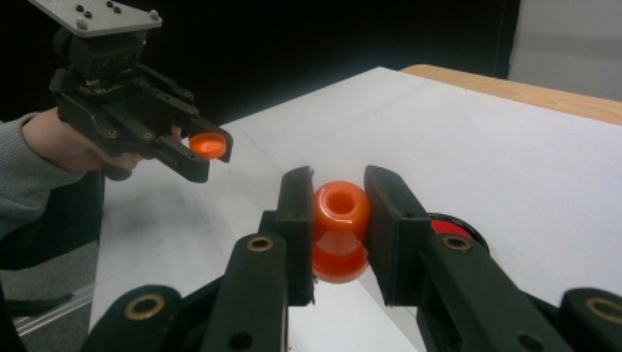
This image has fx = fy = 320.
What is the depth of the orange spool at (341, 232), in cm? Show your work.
True size ≈ 3.0 cm
Opposite edges: (340, 282), (343, 182)
Size in pixels = √((343 - 340)² + (282 - 182)²) = 100 px
Distance = focal length · true size / size in pixels = 320 · 3.0 / 100 = 9.6 cm
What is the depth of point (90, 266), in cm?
132.7
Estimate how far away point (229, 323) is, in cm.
5.0
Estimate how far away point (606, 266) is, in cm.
19.7
